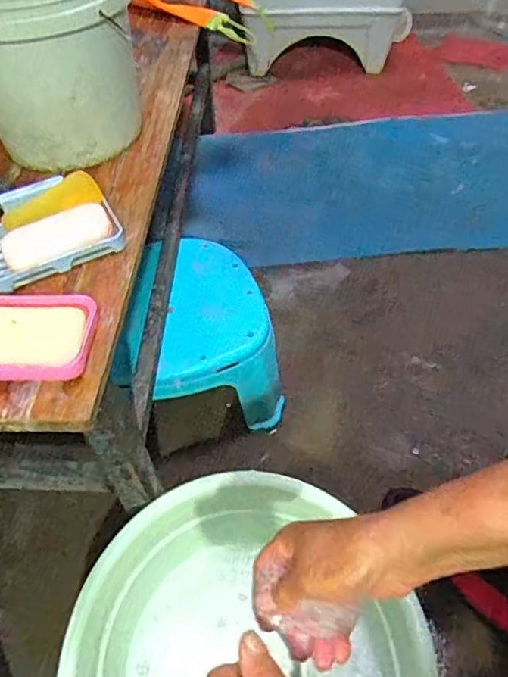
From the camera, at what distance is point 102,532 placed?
30.19 inches

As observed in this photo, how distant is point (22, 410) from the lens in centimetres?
40.2

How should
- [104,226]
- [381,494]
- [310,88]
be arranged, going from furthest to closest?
[310,88] → [381,494] → [104,226]

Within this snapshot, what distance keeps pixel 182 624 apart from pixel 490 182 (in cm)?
109.6

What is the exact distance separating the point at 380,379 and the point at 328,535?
566 millimetres

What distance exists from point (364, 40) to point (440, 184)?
533 mm

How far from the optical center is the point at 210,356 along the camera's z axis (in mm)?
753

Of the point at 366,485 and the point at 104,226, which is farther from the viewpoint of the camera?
the point at 366,485

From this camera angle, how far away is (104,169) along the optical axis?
0.59 m

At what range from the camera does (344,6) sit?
133.1 centimetres

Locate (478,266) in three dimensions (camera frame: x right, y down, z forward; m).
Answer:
(0.442, -0.146, 1.058)

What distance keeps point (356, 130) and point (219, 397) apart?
0.85 meters

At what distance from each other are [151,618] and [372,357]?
1.707 feet

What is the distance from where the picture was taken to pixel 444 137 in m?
1.29

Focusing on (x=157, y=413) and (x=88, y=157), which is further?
(x=157, y=413)

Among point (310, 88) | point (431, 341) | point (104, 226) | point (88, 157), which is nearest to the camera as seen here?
point (104, 226)

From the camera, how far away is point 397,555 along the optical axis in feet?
1.22

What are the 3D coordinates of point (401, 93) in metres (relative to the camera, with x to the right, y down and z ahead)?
(0.445, -0.738, 1.528)

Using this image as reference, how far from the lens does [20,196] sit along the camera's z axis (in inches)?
19.55

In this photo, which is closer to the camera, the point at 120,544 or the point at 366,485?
the point at 120,544

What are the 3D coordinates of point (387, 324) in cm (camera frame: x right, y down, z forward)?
(24.5, -3.1, 100.0)

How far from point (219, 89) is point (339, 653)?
4.536ft

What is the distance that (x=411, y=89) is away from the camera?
1.51 m
